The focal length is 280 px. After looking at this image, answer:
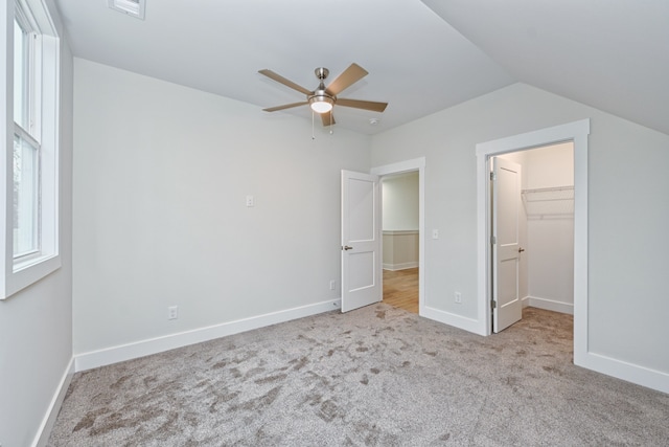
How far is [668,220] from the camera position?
79.8 inches

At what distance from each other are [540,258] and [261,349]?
394 cm

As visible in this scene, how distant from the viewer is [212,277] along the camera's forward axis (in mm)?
2994

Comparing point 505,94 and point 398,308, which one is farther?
point 398,308

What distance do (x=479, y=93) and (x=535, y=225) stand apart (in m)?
2.25

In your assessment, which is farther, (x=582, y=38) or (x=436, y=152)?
(x=436, y=152)

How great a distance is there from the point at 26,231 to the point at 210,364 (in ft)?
5.21

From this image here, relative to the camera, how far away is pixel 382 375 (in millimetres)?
2248

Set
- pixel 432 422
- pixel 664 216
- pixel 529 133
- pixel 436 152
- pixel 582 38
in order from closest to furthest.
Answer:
pixel 582 38, pixel 432 422, pixel 664 216, pixel 529 133, pixel 436 152

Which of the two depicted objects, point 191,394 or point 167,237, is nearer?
point 191,394

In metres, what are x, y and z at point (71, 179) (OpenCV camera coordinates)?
(-2.15, -0.36, 2.29)

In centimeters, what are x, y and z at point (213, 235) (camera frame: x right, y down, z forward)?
(-129, 12, 300)

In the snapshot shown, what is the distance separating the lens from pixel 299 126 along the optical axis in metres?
3.64

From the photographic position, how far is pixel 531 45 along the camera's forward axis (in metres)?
1.62

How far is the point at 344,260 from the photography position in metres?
3.82

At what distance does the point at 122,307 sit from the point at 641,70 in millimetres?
3847

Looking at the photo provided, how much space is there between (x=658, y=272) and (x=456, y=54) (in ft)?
7.32

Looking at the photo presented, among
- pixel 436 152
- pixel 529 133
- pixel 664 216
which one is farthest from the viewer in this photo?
pixel 436 152

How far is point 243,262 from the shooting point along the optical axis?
3.20 meters

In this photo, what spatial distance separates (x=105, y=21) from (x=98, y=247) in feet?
5.70

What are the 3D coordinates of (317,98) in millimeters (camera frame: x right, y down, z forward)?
(-136, -977, 2209)

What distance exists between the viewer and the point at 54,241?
1.86 meters

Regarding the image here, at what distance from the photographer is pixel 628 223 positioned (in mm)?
2184
